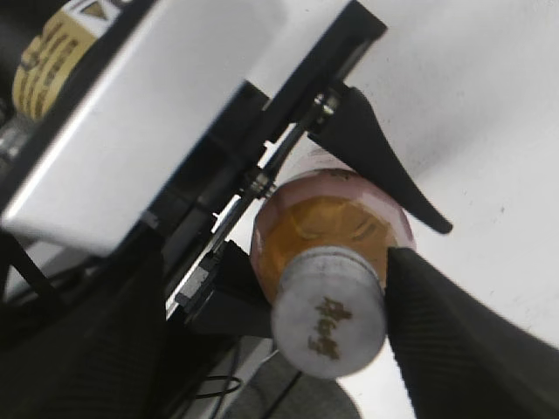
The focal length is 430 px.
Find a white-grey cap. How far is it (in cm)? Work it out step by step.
Pixel: (328, 318)
Edges: (328, 246), (328, 378)
Size in pixels = 378 − 246 = 132 px
Physical size ≈ 3.3 cm
Distance from the camera = focal length × physical size / size in pixels = 430 × 3.3 / 132 = 10.8 cm
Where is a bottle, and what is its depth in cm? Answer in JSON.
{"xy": [327, 229], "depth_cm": 14.0}
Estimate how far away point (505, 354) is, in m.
0.071
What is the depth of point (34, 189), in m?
0.081
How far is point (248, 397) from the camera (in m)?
1.156
